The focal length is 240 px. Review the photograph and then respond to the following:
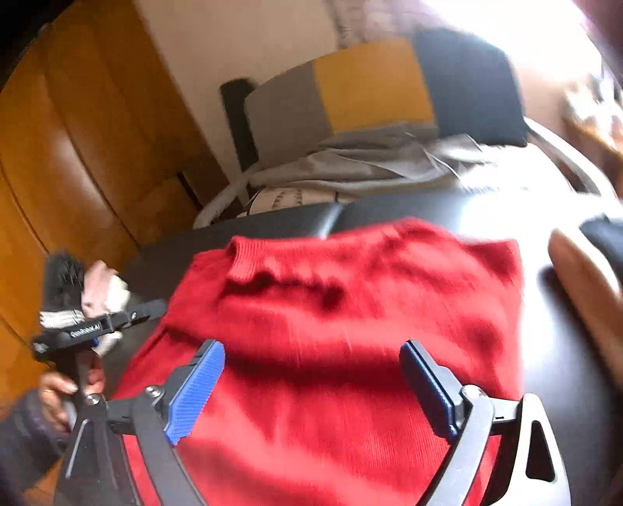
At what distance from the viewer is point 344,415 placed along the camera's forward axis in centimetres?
14.8

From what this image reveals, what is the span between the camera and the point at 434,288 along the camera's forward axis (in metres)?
0.191

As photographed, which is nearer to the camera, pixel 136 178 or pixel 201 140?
pixel 136 178

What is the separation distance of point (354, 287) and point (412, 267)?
0.060 m

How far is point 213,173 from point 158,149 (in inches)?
15.88

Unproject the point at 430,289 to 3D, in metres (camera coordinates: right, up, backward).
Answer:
(0.105, -0.019, -0.193)

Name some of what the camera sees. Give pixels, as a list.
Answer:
- ribbed band (249,256)

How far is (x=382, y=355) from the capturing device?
157mm

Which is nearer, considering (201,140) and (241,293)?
(241,293)

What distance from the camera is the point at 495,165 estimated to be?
447mm

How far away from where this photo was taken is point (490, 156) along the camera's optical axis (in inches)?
18.24

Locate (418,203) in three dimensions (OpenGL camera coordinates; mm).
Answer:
(158, 96, -320)

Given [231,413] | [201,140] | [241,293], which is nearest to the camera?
[231,413]

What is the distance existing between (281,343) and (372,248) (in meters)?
0.138

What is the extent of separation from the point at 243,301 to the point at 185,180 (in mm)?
1223

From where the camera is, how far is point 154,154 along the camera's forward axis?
96.3 cm

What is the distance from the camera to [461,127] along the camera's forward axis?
0.573m

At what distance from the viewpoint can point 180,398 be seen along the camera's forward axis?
0.063 metres
